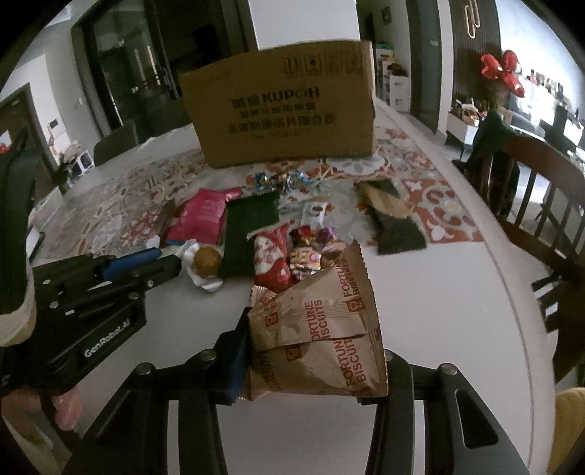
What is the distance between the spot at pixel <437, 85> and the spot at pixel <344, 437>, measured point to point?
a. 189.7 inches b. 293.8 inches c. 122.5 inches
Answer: c
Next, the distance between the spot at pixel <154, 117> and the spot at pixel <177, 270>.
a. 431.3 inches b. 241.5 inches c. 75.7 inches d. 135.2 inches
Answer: c
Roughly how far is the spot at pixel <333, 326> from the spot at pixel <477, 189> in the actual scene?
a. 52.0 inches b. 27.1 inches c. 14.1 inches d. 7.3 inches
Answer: c
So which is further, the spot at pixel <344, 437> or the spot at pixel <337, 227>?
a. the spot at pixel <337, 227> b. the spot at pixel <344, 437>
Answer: a
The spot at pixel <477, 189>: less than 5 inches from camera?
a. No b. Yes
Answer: a
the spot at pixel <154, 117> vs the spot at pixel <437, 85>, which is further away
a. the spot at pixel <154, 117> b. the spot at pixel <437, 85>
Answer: b
